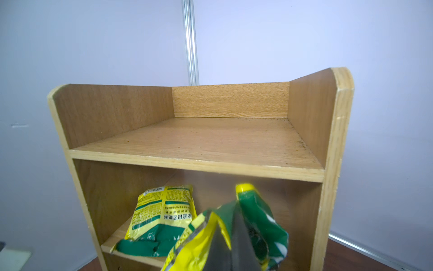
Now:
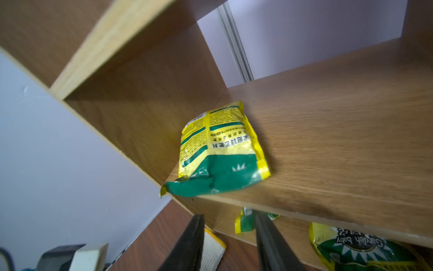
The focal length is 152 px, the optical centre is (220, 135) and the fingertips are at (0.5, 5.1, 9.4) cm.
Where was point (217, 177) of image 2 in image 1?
[161, 243]
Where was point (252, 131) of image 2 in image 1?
[194, 211]
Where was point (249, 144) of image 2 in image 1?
[190, 221]
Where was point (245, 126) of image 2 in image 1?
[190, 207]
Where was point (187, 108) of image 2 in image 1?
[148, 178]
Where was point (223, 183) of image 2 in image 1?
[164, 249]
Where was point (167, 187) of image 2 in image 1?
[118, 245]
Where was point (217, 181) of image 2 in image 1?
[160, 246]
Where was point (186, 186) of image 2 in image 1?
[137, 246]
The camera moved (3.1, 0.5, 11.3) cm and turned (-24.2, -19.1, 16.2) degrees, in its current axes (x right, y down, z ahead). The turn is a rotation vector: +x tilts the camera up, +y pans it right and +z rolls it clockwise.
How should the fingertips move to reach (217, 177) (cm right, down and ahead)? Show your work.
Same point in image 1: (161, 243)
Lens distortion: small, but non-square pixels can throw off triangulation
Depth ≈ 17.1 cm
Right of the camera ≈ -0.3 cm
Down from the camera ≈ 4.4 cm
From the fingertips = (right, down, depth) - fingertips = (-0.3, 4.4, 17.1) - (0.5, 5.1, 9.4) = (-0.8, -0.7, 7.7) cm
Between the fingers? no
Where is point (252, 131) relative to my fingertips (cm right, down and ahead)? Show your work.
Same point in image 1: (194, 211)
Lens distortion: small
Corrected for the turn = (194, 211) rotated by (24.2, 19.1, -16.2) degrees = (257, 139)
Shift in y = 139 - 131 = 8 px, too small to triangulate
Depth ≈ 20.4 cm
Right of the camera = (x - centre x) * depth / focal length = (252 - 220) * 20.4 / 152 = 4.3 cm
Down from the camera = (y - centre y) * depth / focal length = (131 - 135) * 20.4 / 152 = -0.5 cm
From the fingertips = (right, down, depth) - fingertips = (4.3, -0.5, 20.4) - (0.5, 5.1, 9.4) = (3.8, -5.6, 11.0) cm
Between the fingers? no
